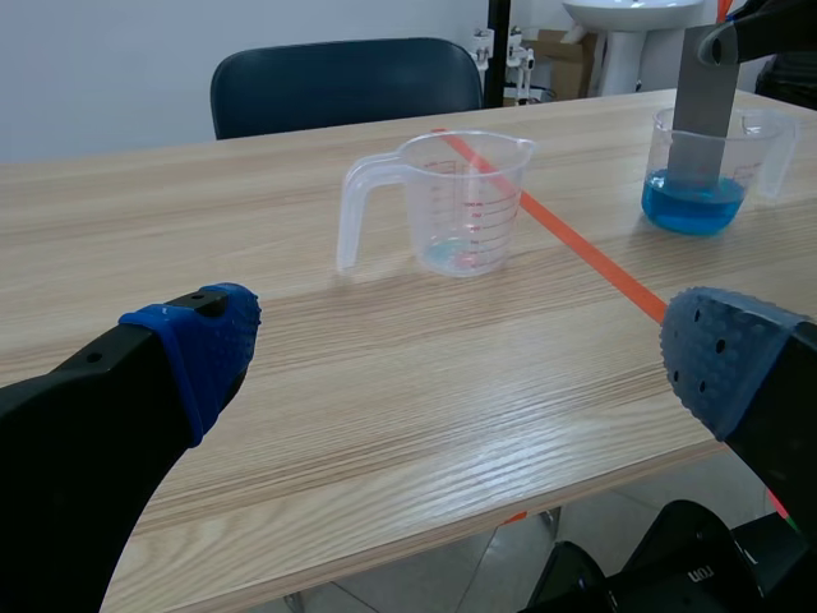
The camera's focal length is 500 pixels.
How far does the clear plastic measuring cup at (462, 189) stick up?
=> It's 8.7 centimetres tall.
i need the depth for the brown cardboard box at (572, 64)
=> Somewhere near 251.5 centimetres.
